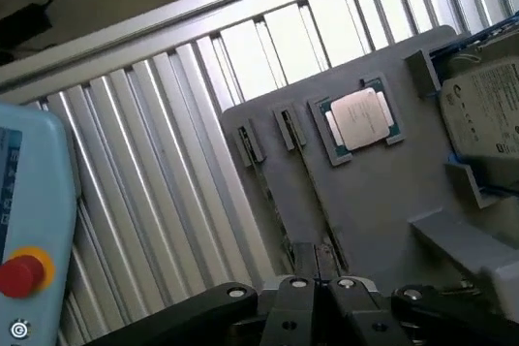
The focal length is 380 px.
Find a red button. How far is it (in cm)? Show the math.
Location: (18, 274)
Edges: (6, 262), (33, 290)
Apparent size = √((33 - 6)² + (290 - 262)²) = 39 px
Actual size ≈ 2.8 cm
Depth = focal length × actual size / apparent size = 380 × 2.8 / 39 = 27.3 cm
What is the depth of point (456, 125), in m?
0.290
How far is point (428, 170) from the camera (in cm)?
31.7
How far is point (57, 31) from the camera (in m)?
1.181
